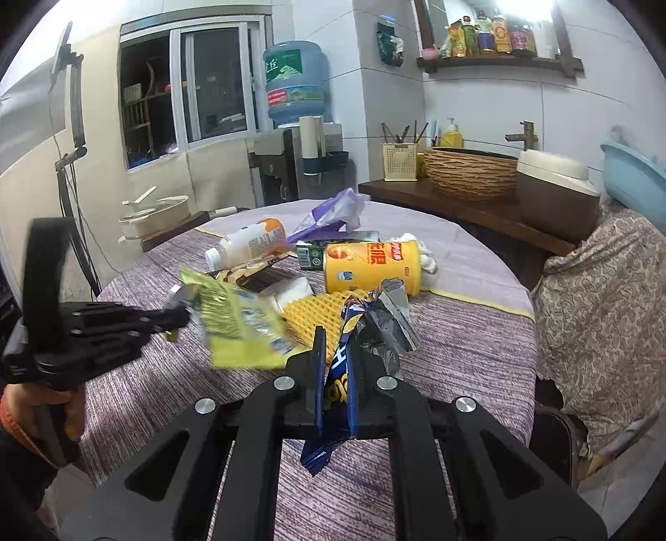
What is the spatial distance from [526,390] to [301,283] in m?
0.29

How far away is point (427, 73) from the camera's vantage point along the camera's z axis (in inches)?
35.38

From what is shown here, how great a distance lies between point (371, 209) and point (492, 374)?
49.1cm

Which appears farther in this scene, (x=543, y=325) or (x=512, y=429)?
(x=543, y=325)

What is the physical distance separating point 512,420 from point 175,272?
54.9 centimetres

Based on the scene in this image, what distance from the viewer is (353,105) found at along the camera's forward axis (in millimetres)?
888

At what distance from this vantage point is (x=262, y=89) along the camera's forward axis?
1.03m

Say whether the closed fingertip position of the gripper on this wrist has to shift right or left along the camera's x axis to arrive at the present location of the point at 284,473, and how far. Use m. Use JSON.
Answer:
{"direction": "left", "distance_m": 0.038}

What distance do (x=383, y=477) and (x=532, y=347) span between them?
209 millimetres

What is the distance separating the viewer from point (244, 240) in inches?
15.45

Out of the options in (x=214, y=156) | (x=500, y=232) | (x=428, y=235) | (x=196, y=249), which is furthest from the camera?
(x=214, y=156)

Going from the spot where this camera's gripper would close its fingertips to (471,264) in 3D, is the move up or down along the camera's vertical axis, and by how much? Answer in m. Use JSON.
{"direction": "up", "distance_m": 0.043}

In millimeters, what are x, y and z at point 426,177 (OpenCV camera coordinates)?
(400, -395, 1001)

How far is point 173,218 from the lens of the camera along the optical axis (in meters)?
0.73

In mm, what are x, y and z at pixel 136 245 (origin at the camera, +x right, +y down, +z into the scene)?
(-662, -80, 673)

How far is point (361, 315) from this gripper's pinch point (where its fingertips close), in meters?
0.02

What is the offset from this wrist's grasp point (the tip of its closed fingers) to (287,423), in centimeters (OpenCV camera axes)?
(-1.5, 0.9, -6.5)

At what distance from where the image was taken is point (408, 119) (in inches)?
38.67

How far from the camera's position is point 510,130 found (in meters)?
0.74

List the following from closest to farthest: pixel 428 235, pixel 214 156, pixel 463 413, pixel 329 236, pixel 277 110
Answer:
pixel 463 413 → pixel 329 236 → pixel 428 235 → pixel 277 110 → pixel 214 156

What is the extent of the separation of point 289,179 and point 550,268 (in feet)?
3.12

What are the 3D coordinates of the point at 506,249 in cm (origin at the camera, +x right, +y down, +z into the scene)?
(48.0, -5.3, 59.2)

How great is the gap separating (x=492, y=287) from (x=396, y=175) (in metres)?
0.77

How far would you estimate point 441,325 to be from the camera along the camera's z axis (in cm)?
26.6

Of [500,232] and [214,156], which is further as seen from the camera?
[214,156]

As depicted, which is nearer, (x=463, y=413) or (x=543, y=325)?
(x=463, y=413)

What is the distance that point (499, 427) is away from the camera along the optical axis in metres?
0.05
